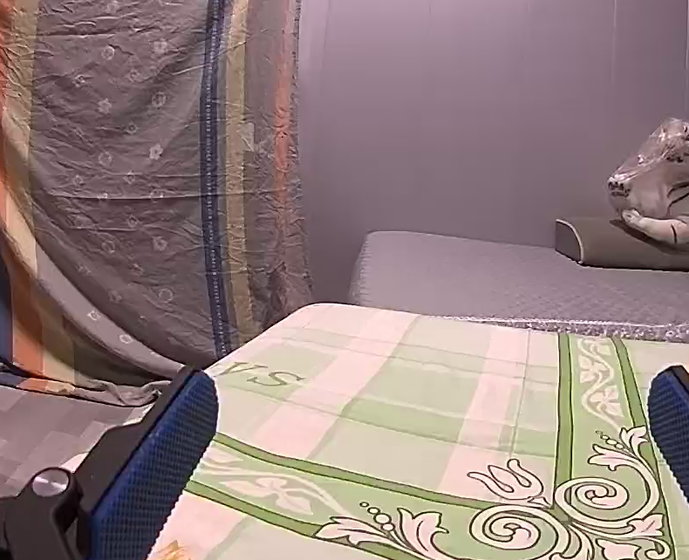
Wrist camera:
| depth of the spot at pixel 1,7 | 4.6 feet. |
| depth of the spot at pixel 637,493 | 1.3 feet. |
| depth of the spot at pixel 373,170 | 6.8 feet. |
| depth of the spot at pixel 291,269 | 5.6 feet. |
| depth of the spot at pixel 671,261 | 5.9 feet. |
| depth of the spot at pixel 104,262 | 5.3 feet. |
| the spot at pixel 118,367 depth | 5.5 feet. |
